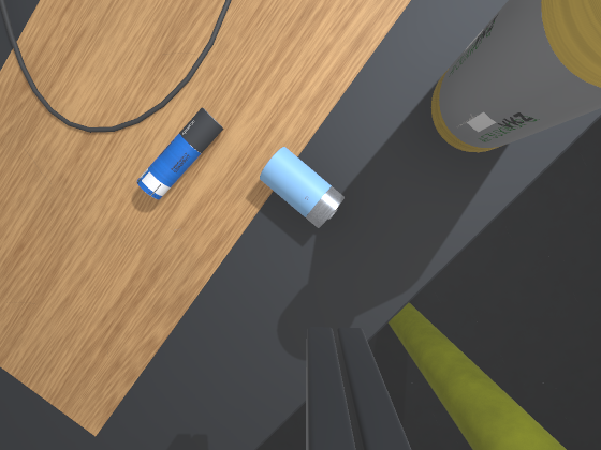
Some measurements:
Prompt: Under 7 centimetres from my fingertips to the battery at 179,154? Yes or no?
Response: no

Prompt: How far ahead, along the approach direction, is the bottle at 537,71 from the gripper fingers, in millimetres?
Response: 36 millimetres

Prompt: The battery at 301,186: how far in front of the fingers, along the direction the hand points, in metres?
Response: 0.109 metres

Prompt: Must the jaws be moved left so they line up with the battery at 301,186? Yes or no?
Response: yes

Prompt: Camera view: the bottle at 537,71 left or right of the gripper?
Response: right

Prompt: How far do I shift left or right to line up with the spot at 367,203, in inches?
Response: right by 1.3 inches

